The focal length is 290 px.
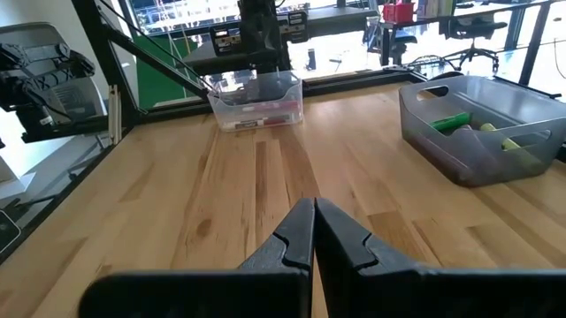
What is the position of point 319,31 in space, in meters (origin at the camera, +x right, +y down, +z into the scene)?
(0.116, -0.472, 1.051)

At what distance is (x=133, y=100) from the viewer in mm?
705

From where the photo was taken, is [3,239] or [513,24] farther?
[513,24]

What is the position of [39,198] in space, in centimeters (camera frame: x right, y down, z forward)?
(-39.7, 6.1, 45.5)

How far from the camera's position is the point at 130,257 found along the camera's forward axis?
330mm

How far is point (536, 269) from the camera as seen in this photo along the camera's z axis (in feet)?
0.82

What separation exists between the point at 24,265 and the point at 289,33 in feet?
1.75

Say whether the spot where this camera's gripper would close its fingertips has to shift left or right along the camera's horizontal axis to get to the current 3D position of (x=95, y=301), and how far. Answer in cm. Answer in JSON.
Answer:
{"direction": "left", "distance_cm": 3.5}

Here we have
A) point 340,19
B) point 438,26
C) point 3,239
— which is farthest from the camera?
point 438,26

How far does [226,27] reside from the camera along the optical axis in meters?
0.53

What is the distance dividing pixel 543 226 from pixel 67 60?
3.581 ft

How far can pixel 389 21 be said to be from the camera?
87.48 inches

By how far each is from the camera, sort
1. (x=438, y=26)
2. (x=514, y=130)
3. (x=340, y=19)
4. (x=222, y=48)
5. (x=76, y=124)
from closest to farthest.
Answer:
(x=514, y=130)
(x=222, y=48)
(x=76, y=124)
(x=340, y=19)
(x=438, y=26)

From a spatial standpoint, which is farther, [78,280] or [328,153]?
[328,153]

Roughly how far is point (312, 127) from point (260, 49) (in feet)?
0.58

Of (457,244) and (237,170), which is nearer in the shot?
(457,244)

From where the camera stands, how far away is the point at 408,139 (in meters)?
0.47

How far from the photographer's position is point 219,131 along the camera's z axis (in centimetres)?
62.5

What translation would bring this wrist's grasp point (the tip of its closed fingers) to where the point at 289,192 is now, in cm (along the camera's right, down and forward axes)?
(-0.8, 2.6, 29.1)

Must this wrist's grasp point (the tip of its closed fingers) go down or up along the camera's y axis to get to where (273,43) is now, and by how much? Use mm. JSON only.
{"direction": "up", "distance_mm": 236}

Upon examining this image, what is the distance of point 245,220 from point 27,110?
0.69 m

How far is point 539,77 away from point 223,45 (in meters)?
3.58

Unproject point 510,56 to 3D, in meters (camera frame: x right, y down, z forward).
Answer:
(2.649, -1.243, 3.399)

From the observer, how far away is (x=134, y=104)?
711 millimetres

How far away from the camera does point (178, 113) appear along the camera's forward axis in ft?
2.42

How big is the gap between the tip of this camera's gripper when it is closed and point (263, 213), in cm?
26.6

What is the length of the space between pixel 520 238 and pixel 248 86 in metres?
0.59
